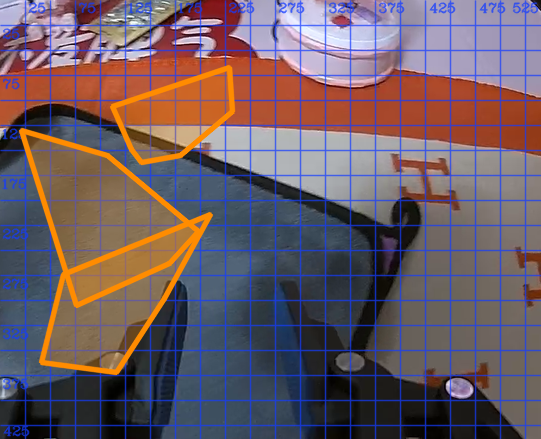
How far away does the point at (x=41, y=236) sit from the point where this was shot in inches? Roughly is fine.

Looking through the camera, the point at (x=41, y=236) is about 8 inches away.

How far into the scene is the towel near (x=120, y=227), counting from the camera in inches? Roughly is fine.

Seen from the camera, the towel near (x=120, y=227) lies at a depth of 8 inches.

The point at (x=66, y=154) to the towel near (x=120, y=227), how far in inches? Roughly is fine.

In the real scene, the point at (x=66, y=154) and the towel near (x=120, y=227) are separated by 3 inches, point to point.

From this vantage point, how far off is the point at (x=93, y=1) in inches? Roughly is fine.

In this image, the depth of the point at (x=93, y=1) is roughly 13 inches.

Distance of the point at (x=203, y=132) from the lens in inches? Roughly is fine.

The estimated depth of the point at (x=203, y=132) from the camera is 10 inches.

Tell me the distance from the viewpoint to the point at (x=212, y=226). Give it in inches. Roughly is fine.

The range from the camera to the point at (x=212, y=226) is 9 inches.

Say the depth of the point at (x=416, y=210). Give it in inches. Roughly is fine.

The estimated depth of the point at (x=416, y=210) from the camera is 9 inches.

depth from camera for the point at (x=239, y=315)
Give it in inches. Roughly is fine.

From where the picture was taken, the point at (x=239, y=315) is about 8 inches away.

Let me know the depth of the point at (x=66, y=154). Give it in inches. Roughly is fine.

The distance between the lens and the point at (x=66, y=154) is 9 inches.

